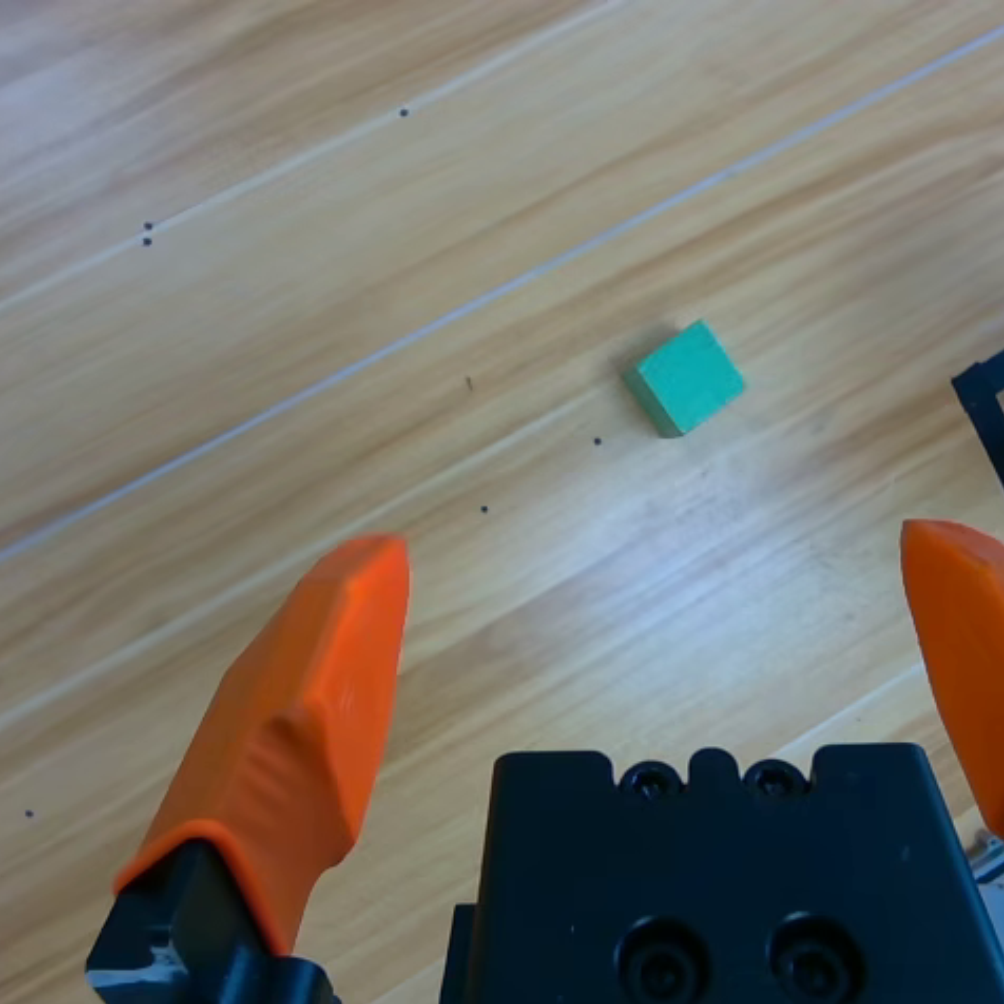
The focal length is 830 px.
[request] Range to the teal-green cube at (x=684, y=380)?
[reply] 15.4 inches
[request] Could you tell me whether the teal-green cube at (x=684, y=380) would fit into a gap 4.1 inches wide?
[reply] Yes
